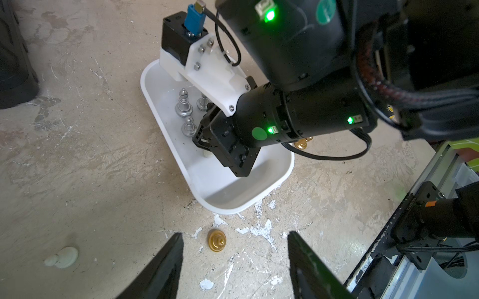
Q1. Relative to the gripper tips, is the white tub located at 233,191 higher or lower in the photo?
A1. higher

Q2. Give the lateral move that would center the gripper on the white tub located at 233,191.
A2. 0.006 meters left

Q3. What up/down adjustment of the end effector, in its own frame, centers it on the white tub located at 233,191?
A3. 0.096 meters down

